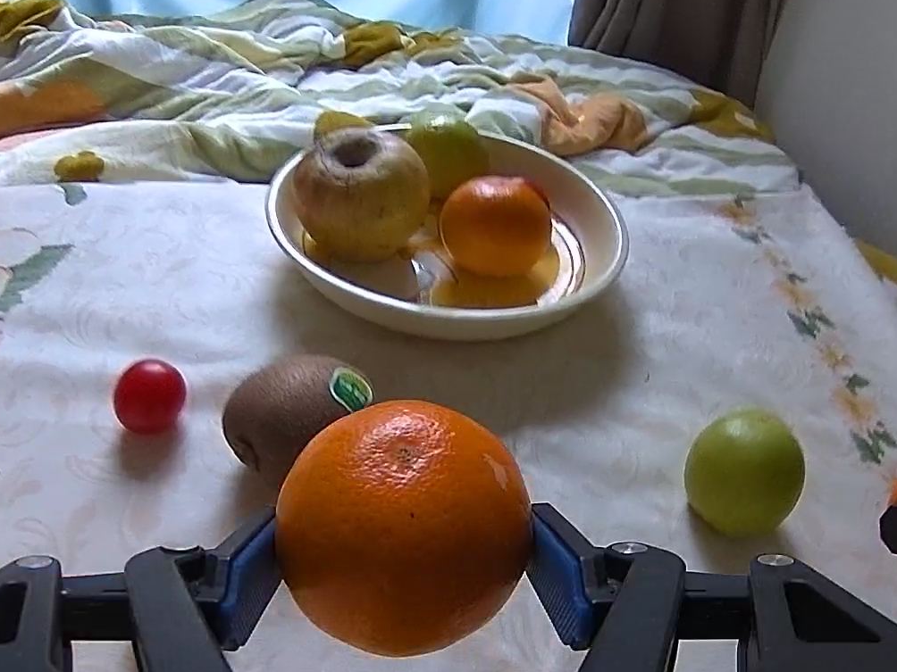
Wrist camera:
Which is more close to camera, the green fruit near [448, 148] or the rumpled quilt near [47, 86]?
The green fruit, by the look of it.

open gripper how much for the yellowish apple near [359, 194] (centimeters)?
I'd put it at 7.2 centimeters.

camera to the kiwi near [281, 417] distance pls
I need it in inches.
Around 9.2 inches.

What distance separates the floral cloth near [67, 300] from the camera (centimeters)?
It's roughly 32.4 centimeters from the lens.

